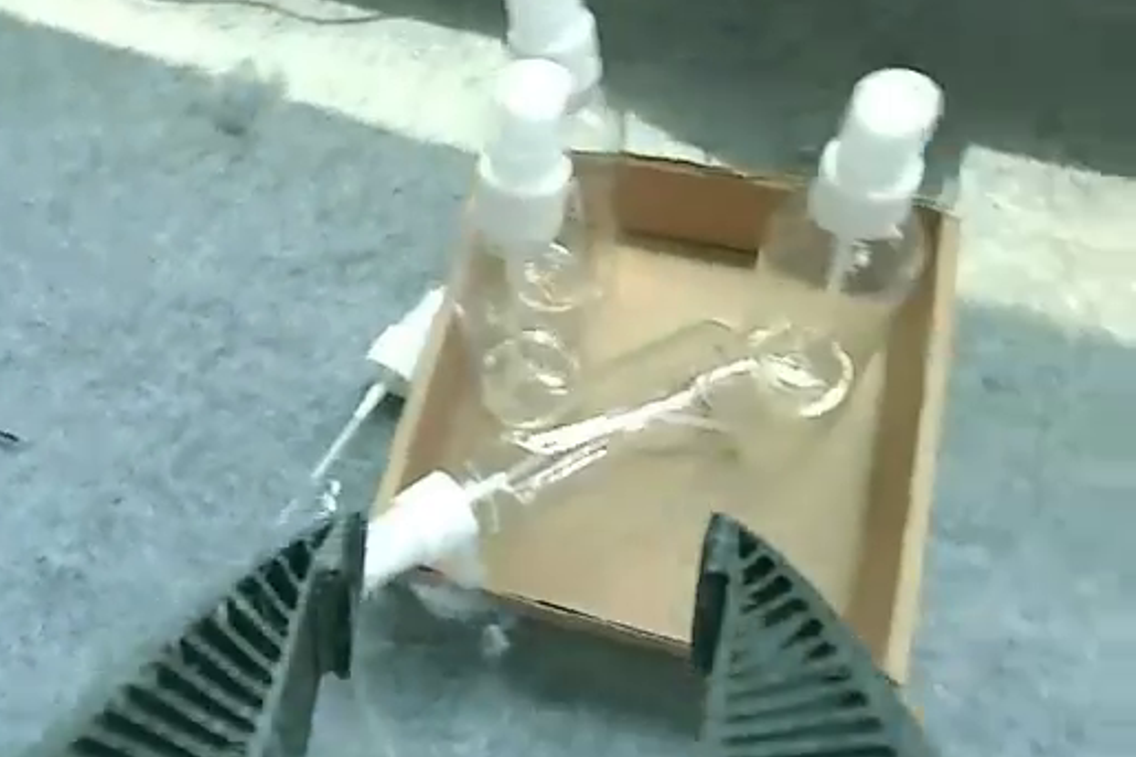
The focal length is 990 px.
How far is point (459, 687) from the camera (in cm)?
31.0
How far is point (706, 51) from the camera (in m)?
0.409
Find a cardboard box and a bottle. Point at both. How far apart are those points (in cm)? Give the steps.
Cardboard box: at (609, 568), depth: about 32.0 cm
Bottle: at (839, 265), depth: about 25.6 cm
Difference in the image plane: about 10.4 cm
Depth difference = 32.0 - 25.6 = 6.4 cm
Straight-line distance = sqrt(difference in the image plane^2 + depth difference^2) = sqrt(10.4^2 + 6.4^2) = 12.2 cm
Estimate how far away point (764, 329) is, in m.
0.304
